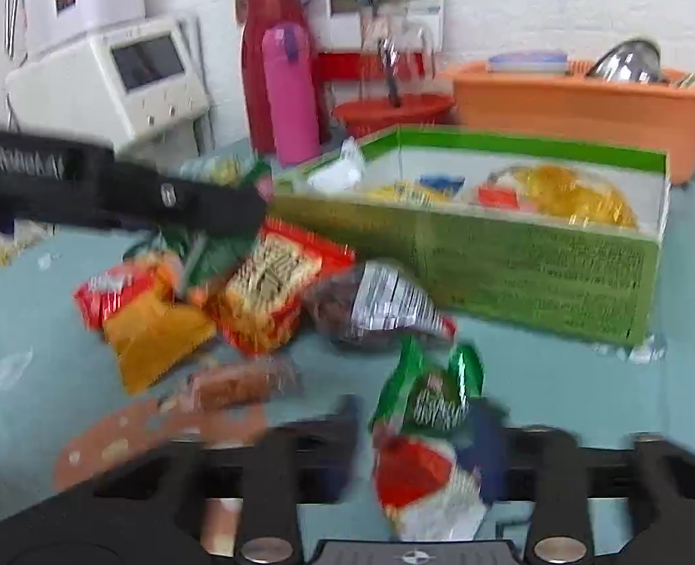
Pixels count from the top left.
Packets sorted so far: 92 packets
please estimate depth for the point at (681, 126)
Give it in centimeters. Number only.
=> 40.0
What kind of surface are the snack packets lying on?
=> They are lying on a blue-green tabletop.
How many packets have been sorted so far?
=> 92 packets
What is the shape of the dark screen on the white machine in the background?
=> Rectangular
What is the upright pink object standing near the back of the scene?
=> A pink bottle
